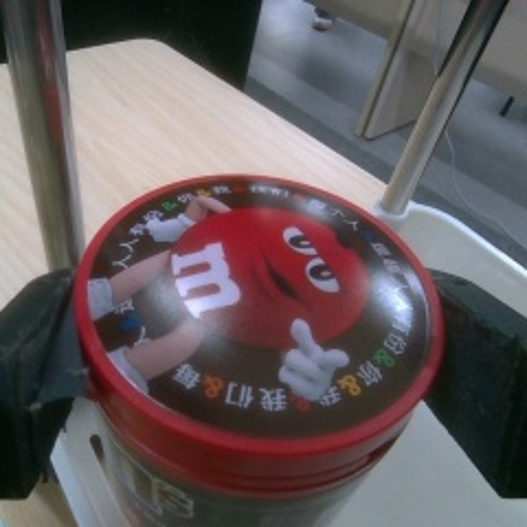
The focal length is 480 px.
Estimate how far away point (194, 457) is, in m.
0.066
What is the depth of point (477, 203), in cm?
143.1
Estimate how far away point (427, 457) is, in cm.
22.2
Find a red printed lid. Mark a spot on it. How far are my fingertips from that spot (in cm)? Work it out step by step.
Where the fingertips would meet: at (238, 291), depth: about 11.2 cm
Red printed lid: at (258, 312), depth: about 7.7 cm
Forward = object depth - fingertip depth = 7.7 - 11.2 = -3.5 cm
Right of the fingertips: about 0.0 cm
Down from the fingertips: about 0.1 cm
Straight-line distance = sqrt(forward^2 + right^2 + down^2) = sqrt((-3.5)^2 + 0.0^2 + 0.1^2) = 3.5 cm
